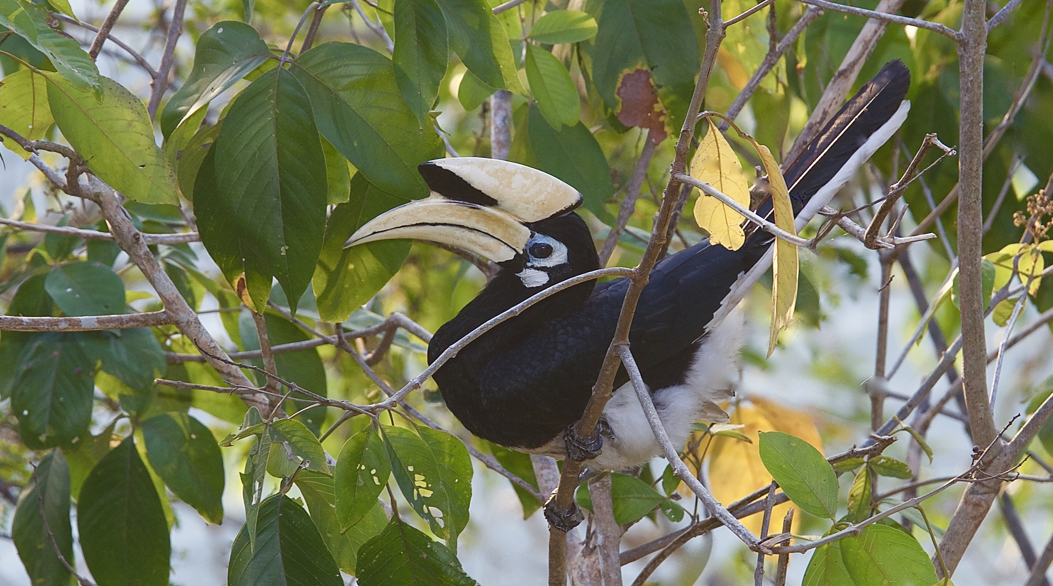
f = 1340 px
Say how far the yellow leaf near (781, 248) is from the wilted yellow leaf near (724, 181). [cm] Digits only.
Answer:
6.7
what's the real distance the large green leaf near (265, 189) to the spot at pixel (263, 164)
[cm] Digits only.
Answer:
2.2
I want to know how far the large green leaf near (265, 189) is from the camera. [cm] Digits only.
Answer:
117.1
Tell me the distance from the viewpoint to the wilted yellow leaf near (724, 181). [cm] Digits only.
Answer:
101.4
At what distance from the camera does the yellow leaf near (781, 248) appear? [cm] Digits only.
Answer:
100.3
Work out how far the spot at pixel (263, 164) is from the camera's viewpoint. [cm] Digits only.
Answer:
117.0
